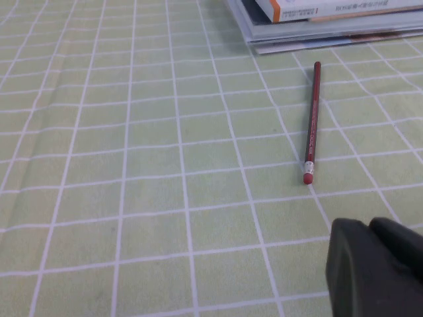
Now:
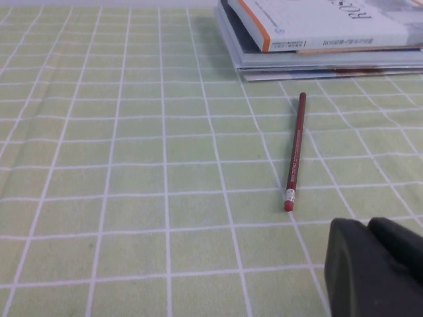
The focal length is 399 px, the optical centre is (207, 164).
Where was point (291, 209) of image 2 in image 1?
[311, 182]
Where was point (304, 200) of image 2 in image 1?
[323, 172]
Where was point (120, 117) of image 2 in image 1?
[133, 100]
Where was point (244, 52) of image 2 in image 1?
[254, 24]
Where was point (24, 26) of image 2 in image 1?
[31, 16]
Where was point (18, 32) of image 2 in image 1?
[26, 22]
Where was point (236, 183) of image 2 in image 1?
[253, 159]
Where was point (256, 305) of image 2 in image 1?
[279, 279]
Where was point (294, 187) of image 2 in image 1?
[313, 160]
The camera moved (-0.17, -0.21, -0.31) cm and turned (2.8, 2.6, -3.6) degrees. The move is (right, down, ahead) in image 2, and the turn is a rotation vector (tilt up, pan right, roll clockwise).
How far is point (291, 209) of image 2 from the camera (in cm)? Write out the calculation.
Same point in image 1: (311, 182)
Lens distortion: small
Without the rotation = (311, 182) rotated by (-2.8, -2.6, 3.6) degrees = (290, 207)
Disparity in y = 207 - 209 = -2 px, too small to triangulate
Estimated depth ≈ 31.0 cm
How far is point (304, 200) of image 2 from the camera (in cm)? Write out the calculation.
Same point in image 1: (323, 172)
Lens distortion: small
Without the rotation = (323, 172) rotated by (-2.8, -2.6, 3.6) degrees = (303, 198)
Disparity in y = 198 - 200 = -2 px, too small to triangulate
Estimated depth ≈ 32.3 cm
